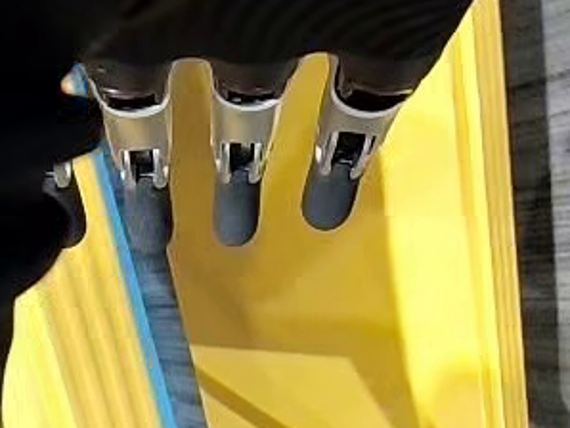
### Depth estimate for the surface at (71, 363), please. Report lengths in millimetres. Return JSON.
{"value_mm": 224}

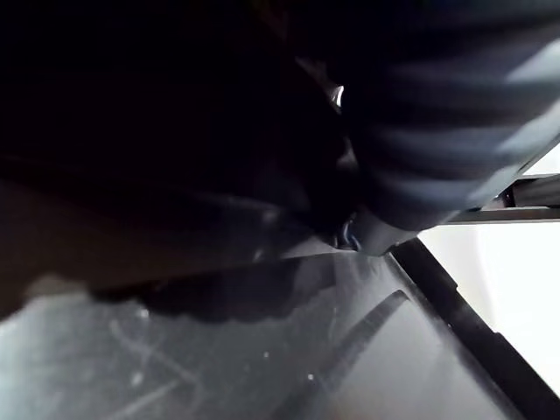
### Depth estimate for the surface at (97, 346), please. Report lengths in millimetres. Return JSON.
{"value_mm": 71}

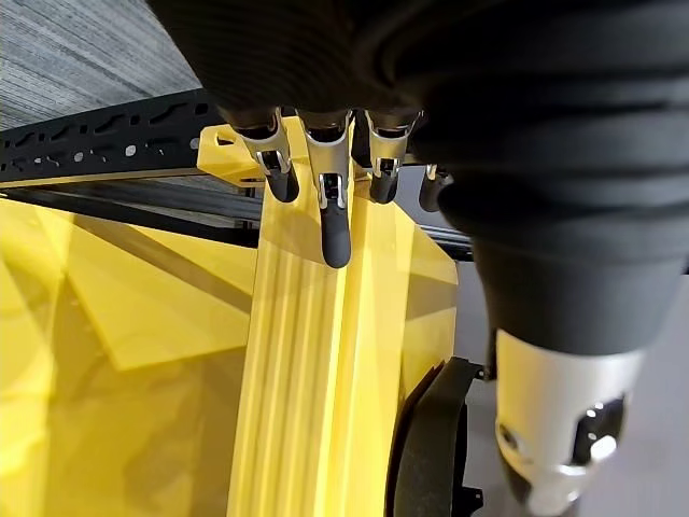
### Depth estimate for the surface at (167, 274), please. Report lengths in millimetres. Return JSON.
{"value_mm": 393}

